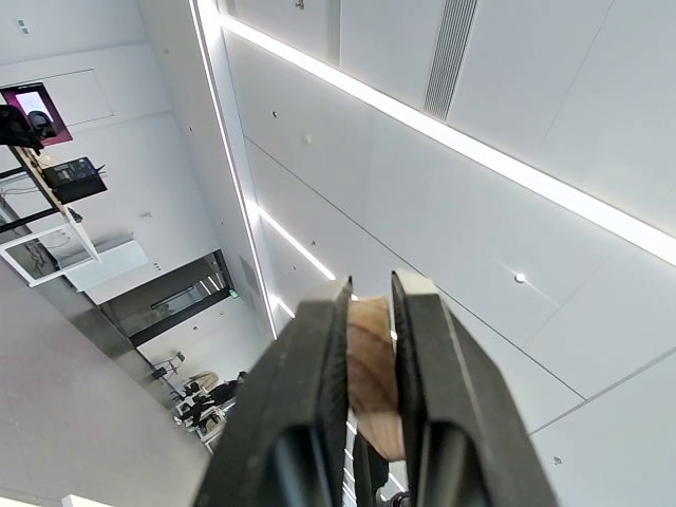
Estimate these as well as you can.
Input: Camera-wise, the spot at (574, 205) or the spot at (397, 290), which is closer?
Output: Comparing the spot at (574, 205) with the spot at (397, 290), the nearer to the camera is the spot at (397, 290).
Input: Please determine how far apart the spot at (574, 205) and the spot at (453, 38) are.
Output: As the crow flies, the spot at (574, 205) to the spot at (453, 38) is 0.90 m.
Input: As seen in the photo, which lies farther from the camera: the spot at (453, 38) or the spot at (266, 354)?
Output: Given the spot at (453, 38) and the spot at (266, 354), the farther one from the lens is the spot at (453, 38).
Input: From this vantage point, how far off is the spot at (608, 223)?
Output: Relative to the camera, the spot at (608, 223) sits at a depth of 1.28 m.
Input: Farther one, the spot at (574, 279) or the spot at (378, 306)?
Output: Comparing the spot at (378, 306) and the spot at (574, 279), the more distant object is the spot at (574, 279).
